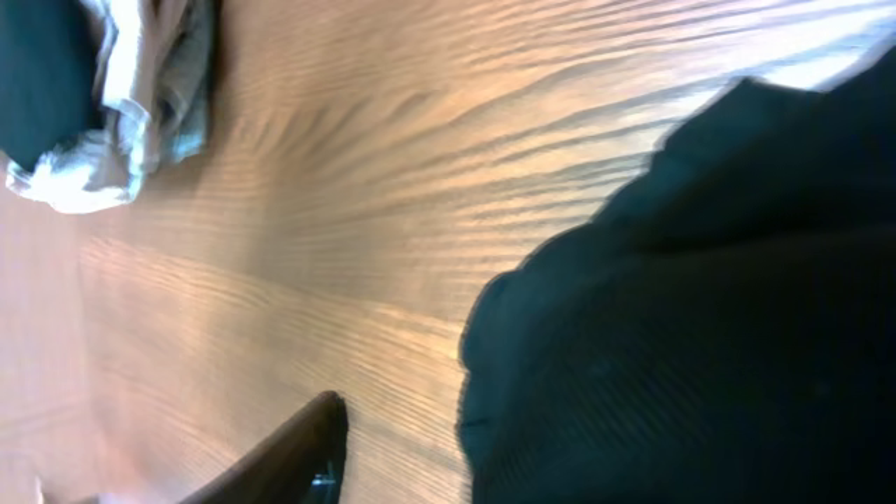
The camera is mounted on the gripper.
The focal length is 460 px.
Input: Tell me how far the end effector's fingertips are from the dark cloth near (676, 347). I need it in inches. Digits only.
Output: 1.9
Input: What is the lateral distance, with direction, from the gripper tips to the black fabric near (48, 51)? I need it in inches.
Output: 9.1 left
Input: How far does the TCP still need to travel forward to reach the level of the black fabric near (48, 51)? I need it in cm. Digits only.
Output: 21.3
